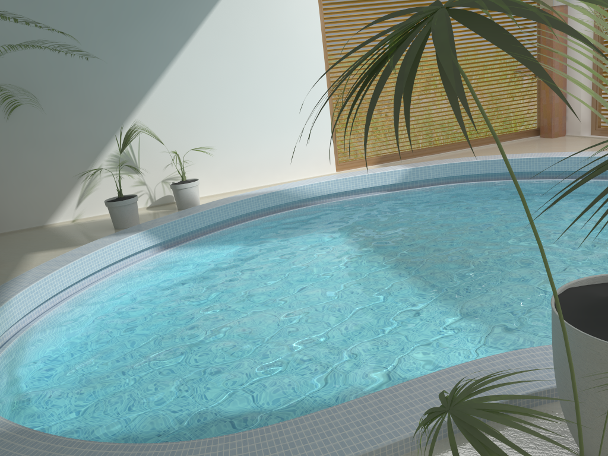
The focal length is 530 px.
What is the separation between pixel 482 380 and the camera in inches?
53.9

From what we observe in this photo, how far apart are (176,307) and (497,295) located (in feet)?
8.92

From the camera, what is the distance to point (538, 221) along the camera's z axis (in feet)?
19.0

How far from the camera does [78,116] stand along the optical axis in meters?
7.21

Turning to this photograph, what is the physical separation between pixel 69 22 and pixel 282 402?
20.0 ft

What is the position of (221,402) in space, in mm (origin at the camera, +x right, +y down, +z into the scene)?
(-496, 1055, 3178)

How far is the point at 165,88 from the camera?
7476 millimetres

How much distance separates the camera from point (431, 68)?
9.18 metres

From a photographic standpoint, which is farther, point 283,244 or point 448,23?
point 283,244

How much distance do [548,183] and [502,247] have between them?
2775 mm

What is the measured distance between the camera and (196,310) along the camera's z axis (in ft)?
15.0

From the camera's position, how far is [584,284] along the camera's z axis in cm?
213

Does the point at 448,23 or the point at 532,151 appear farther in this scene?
the point at 532,151

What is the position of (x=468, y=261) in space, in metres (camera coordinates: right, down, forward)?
(1.53, 0.31, 4.89)

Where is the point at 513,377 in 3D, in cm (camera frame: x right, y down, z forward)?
(99, 71, 249)

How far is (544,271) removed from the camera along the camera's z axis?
14.7 ft

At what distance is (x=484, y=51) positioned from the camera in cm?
1407

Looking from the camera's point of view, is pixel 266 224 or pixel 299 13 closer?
pixel 266 224

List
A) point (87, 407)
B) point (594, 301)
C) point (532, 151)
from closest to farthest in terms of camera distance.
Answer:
1. point (594, 301)
2. point (87, 407)
3. point (532, 151)

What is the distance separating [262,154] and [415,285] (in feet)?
14.0

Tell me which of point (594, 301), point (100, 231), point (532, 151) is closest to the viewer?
point (594, 301)

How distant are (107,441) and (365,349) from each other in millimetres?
1687

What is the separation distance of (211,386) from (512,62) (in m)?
8.68
